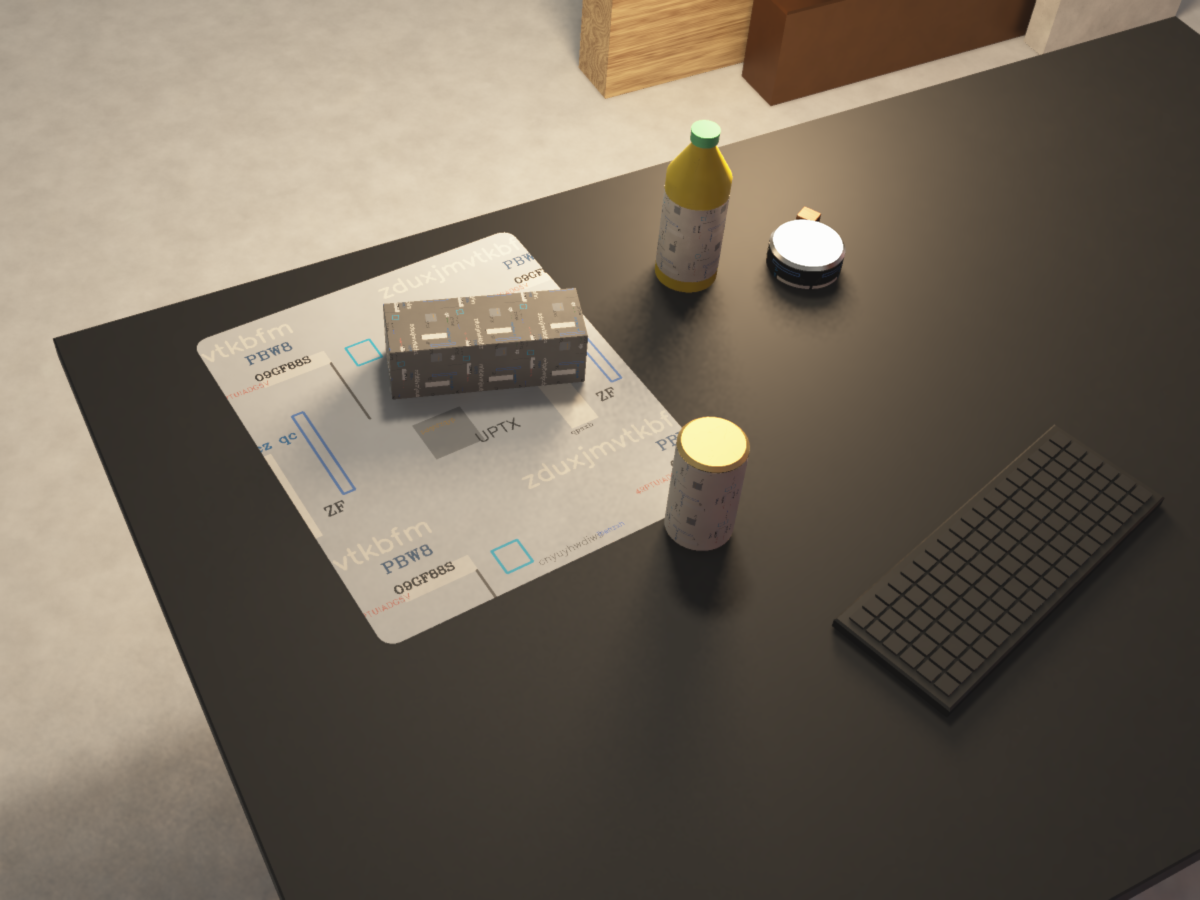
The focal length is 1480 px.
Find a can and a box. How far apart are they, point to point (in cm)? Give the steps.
Can: pixel (805, 254), depth ≈ 163.2 cm
Box: pixel (485, 343), depth ≈ 146.4 cm
Offset across the image ≈ 35.6 cm
Depth offset = 163.2 - 146.4 = 16.8 cm
Distance = sqrt(offset across the image^2 + depth offset^2) = sqrt(35.6^2 + 16.8^2) = 39.4 cm
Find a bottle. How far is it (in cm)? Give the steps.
Pixel: (694, 212)
Opposite edges: (663, 201), (726, 210)
Apparent size = sqrt((726 - 663)^2 + (210 - 201)^2) = 64 px
Real size ≈ 6.7 cm
Depth = focal length * real size / apparent size = 1480 * 6.7 / 64 = 154.9 cm
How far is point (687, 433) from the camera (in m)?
1.33
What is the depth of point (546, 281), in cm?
162.8
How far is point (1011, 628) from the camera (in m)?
1.34
